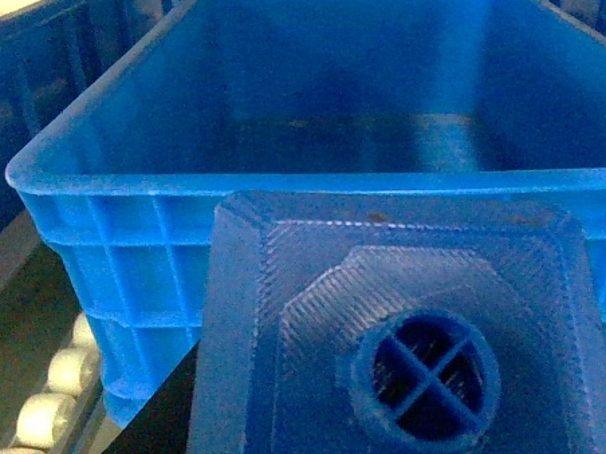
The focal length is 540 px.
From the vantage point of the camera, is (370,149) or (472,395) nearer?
(472,395)

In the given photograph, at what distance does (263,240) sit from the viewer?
0.063 meters

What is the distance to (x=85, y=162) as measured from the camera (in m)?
0.267

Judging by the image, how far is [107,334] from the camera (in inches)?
10.73

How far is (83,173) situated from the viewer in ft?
0.868

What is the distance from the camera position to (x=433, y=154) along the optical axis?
21.66 inches

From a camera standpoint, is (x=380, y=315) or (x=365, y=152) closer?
(x=380, y=315)

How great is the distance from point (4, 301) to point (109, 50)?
389 millimetres

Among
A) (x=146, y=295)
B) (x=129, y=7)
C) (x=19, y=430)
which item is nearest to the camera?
(x=146, y=295)

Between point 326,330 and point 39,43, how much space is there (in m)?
0.533

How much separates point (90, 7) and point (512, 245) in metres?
0.651

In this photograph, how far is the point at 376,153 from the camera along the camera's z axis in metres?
0.559

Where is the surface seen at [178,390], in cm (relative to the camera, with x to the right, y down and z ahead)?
(-1.5, 2.0, 6.8)

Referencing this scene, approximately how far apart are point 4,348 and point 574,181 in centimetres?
36.2

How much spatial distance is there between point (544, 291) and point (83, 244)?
0.202m

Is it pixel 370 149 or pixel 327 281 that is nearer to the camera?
pixel 327 281

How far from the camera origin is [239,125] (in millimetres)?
616

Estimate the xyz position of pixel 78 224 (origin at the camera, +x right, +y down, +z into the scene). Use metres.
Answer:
(-0.092, -0.001, 0.225)

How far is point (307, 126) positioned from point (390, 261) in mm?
563

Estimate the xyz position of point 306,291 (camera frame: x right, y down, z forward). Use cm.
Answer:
(0.0, 0.7, 6.2)

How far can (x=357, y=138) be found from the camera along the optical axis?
58.6 centimetres

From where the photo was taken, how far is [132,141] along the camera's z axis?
328mm

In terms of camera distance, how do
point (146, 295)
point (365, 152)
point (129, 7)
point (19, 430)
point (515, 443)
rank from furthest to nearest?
1. point (129, 7)
2. point (365, 152)
3. point (19, 430)
4. point (146, 295)
5. point (515, 443)
